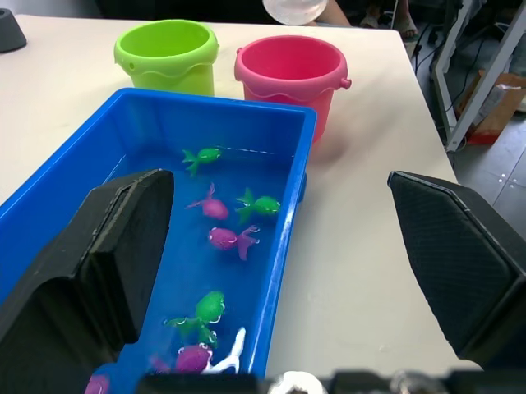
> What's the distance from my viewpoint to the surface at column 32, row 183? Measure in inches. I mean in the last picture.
approximately 9.2 inches
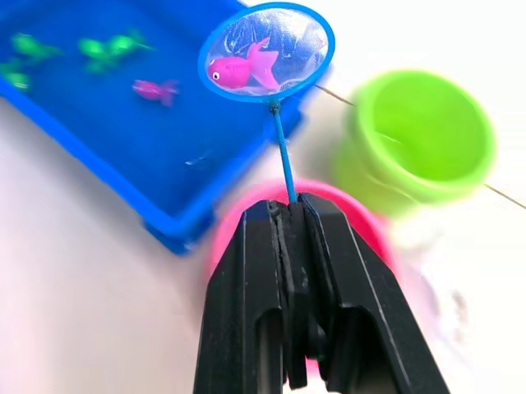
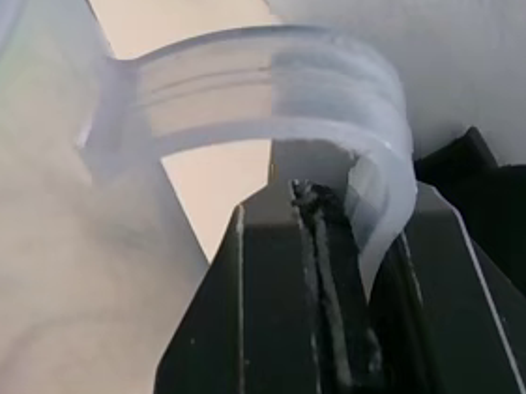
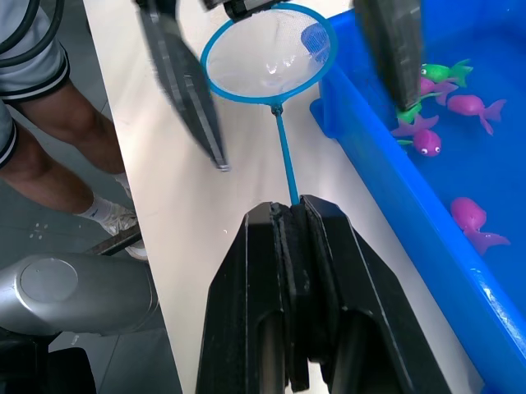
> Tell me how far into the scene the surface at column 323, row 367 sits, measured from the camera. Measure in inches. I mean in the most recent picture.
approximately 2.6 inches
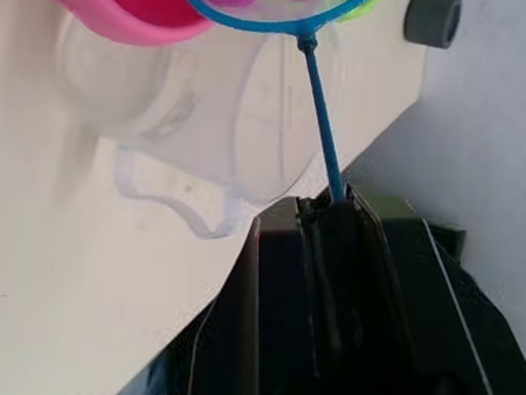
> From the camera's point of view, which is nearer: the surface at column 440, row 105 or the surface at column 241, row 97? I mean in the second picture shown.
the surface at column 241, row 97
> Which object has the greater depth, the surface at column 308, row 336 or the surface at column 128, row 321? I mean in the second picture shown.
the surface at column 128, row 321
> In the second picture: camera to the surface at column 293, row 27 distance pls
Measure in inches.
approximately 6.9 inches
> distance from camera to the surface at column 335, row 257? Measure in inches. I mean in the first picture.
approximately 10.9 inches
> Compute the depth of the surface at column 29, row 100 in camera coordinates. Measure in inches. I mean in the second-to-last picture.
approximately 23.8 inches
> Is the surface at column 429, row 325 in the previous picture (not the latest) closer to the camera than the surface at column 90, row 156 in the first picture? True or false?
true
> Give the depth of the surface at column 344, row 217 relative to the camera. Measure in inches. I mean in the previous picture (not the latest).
approximately 2.9 inches
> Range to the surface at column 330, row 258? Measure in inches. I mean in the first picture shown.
approximately 10.8 inches
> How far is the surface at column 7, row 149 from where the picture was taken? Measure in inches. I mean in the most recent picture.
approximately 9.8 inches
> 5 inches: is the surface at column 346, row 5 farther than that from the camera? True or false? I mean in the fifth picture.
true
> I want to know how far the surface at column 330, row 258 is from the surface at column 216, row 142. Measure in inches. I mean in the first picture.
approximately 6.4 inches
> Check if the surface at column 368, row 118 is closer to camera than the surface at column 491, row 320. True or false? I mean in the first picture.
false
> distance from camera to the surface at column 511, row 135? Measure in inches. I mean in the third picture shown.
approximately 34.2 inches
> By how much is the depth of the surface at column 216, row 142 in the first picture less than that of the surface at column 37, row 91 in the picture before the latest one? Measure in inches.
10.4 inches
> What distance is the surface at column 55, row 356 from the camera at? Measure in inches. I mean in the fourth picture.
approximately 13.1 inches
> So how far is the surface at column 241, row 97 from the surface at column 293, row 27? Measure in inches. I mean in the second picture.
approximately 2.0 inches
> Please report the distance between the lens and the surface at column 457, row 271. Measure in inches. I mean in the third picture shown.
approximately 2.6 inches
